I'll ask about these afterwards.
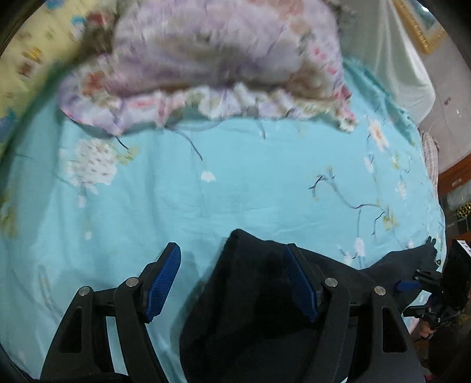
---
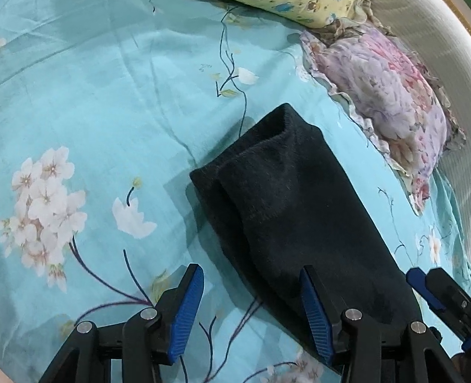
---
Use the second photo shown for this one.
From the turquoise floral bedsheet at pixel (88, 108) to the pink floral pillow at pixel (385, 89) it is 18.3 inches.
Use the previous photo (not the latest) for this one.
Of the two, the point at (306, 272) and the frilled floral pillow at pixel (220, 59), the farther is the frilled floral pillow at pixel (220, 59).
